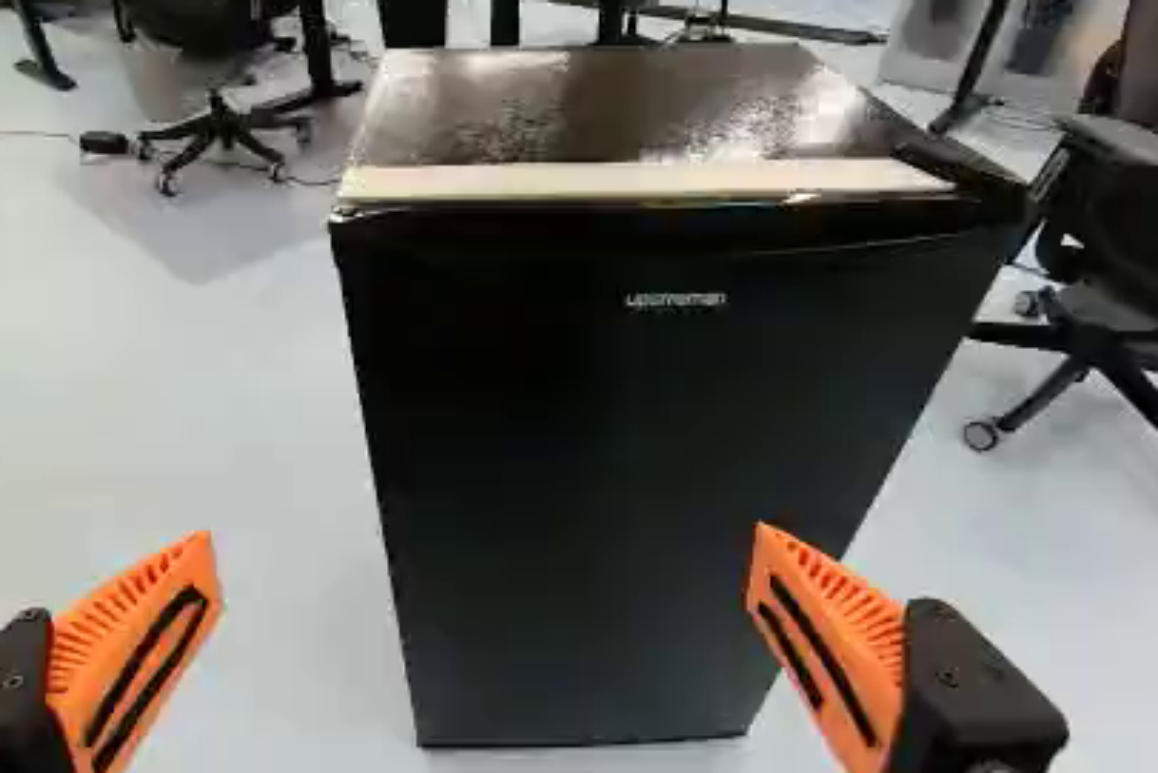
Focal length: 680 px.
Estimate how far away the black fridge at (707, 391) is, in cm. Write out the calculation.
True span ≈ 46.0 cm
Endpoints: (360, 402), (936, 384)
Span in the image = √((936 − 360)² + (402 − 384)²) = 576 px
Depth = focal length × true span ÷ span in the image = 680 × 46.0 ÷ 576 = 54.3 cm
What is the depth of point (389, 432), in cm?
55.9
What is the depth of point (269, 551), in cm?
121.9
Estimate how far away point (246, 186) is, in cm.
245.1
